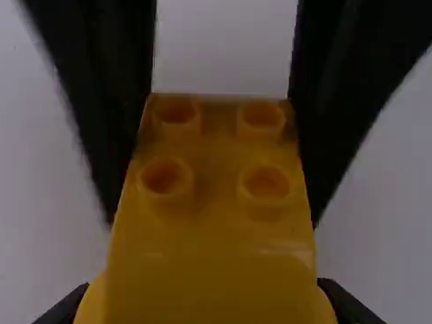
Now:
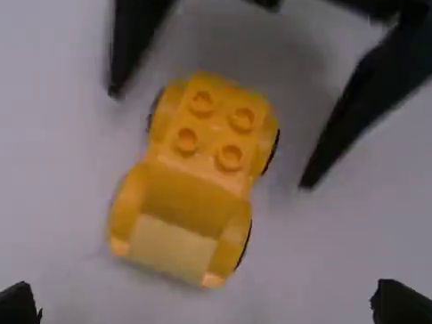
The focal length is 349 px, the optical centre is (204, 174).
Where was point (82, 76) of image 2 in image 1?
[47, 172]
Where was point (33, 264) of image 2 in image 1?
out of view
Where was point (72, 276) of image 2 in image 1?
out of view
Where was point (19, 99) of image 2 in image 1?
out of view
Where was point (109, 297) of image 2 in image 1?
out of view
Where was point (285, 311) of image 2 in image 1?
out of view
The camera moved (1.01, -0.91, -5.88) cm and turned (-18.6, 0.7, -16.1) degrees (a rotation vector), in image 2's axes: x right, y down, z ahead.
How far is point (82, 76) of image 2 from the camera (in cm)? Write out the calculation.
In image 1: (47, 172)
Lens distortion: small
Corrected for the turn = (47, 172) rotated by (18.6, -0.7, 16.1) degrees = (53, 6)
Parallax in y = 6 - 76 = -70 px
Pixels from centre = 6 - 174 = -168 px
Depth = (focal length · move down - pixels from centre · move ahead) / parallax = (349 · (-0.91) - (-168) · (-5.88)) / (-70) = (-317.59 - 987.84) / (-70) = -1305.43 / (-70) = 18.6 cm
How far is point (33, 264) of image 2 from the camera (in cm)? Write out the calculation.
In image 1: out of view, so can't triangulate
Estimated depth ≈ 15.3 cm
